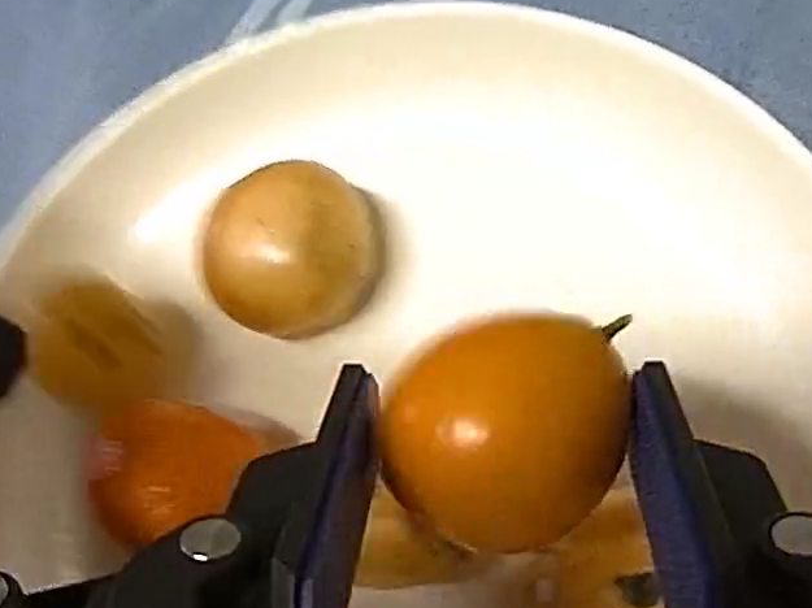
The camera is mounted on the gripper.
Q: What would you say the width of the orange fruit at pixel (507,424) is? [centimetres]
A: 3.4
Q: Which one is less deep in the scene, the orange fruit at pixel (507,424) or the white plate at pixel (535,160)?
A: orange fruit
